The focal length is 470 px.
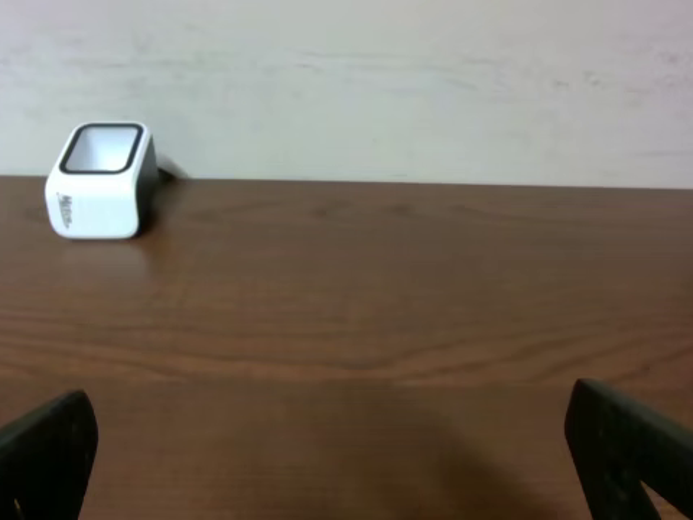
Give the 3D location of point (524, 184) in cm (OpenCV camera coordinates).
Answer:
(22.8, -9.8, 61.4)

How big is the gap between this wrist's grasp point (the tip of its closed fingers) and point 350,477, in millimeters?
183

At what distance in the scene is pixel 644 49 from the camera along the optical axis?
53.4 cm

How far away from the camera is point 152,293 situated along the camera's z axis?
38.9 centimetres

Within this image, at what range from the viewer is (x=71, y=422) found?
0.270 ft

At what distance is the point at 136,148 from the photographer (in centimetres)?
46.3

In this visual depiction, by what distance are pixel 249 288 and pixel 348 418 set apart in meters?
0.16

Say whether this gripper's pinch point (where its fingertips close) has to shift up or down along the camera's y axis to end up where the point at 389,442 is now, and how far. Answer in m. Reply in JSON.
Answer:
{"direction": "down", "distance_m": 0.073}

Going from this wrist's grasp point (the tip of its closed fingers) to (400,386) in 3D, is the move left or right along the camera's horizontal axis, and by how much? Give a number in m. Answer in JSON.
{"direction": "right", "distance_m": 0.041}

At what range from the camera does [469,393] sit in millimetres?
312

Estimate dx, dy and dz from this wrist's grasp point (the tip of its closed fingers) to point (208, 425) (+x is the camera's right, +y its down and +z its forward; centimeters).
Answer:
(-7.9, 6.6, 18.6)

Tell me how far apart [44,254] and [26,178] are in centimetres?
22.0

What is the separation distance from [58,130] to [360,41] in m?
0.38

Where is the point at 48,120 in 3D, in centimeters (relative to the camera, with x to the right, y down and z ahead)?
(-36.4, -17.0, 54.8)

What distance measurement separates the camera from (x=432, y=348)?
347mm

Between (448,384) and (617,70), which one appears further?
(617,70)

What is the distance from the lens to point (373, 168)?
0.60m

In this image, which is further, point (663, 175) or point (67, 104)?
point (663, 175)

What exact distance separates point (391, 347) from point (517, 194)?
33.5cm

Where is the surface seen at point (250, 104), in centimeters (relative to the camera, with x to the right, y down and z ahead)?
(-11.4, -18.4, 54.8)

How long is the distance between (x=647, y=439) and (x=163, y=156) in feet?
1.96

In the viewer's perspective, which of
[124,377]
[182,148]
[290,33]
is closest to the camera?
[124,377]

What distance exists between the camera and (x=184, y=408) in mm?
291

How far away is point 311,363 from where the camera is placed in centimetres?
33.0

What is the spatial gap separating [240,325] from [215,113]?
0.31 m

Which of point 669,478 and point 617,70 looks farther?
point 617,70

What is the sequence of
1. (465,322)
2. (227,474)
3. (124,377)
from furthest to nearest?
(465,322)
(124,377)
(227,474)
